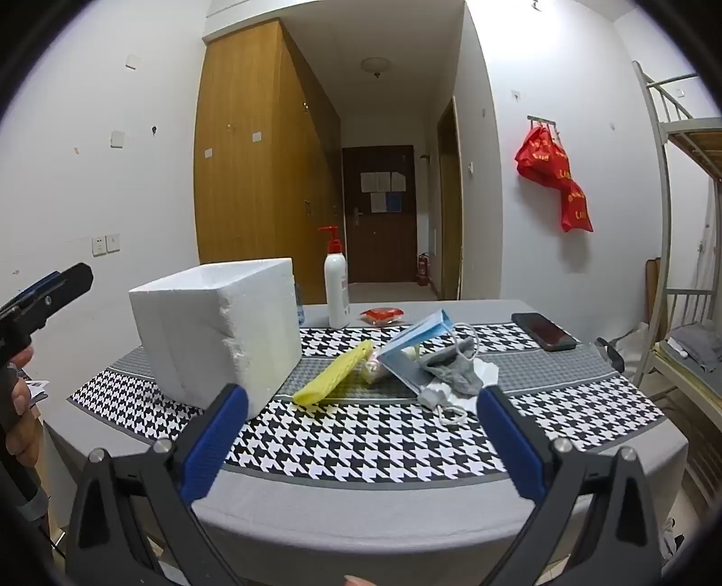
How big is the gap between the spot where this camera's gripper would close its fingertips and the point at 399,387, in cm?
23.3

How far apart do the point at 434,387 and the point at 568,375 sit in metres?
0.221

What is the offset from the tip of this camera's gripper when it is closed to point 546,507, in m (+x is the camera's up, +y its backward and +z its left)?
(-0.011, 0.089, -0.042)

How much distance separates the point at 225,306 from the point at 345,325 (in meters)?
0.331

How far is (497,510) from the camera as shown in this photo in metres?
0.157

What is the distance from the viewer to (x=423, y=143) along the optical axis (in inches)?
134.91

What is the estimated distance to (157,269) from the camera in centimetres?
121.5

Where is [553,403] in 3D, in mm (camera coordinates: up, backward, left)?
(-121, -269, -240)

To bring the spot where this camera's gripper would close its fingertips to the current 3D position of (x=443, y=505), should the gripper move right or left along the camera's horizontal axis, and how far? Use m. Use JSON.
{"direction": "right", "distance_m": 0.065}

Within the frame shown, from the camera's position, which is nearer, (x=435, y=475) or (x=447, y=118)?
(x=435, y=475)

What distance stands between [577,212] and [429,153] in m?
2.519

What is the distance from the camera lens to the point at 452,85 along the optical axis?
169.1 cm

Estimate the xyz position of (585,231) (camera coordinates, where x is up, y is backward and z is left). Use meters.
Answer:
(0.449, -1.209, -1.336)

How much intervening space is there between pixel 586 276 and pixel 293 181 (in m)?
2.055

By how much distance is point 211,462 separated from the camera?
7.0 centimetres

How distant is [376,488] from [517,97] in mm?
1789

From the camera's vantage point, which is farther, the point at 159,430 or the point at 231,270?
the point at 231,270

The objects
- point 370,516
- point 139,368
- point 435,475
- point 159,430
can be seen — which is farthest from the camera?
point 139,368

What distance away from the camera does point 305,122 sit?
6.320 ft

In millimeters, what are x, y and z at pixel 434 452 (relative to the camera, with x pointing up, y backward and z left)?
(-141, -235, -71)

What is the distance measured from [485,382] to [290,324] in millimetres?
281

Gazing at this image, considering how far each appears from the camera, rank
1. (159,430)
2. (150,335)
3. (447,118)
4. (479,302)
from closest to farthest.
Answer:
(159,430) < (150,335) < (479,302) < (447,118)

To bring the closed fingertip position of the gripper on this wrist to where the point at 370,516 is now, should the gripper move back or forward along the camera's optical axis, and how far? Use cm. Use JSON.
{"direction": "forward", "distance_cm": 4.2}

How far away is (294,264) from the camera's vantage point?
6.160 feet

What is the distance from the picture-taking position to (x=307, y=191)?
2.123 metres

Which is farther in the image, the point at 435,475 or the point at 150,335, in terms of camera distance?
the point at 150,335

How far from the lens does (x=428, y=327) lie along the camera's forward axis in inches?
12.03
